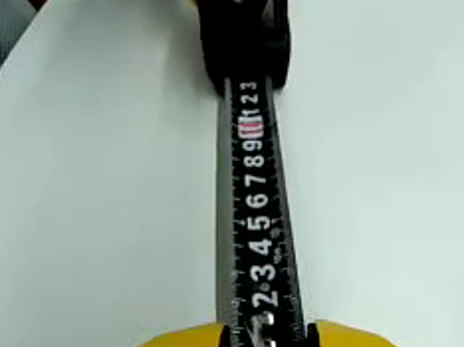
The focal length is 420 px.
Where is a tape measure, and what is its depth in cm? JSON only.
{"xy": [266, 310], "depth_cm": 11.9}
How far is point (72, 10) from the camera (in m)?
0.293
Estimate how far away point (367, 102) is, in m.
0.204
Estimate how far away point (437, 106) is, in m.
0.200
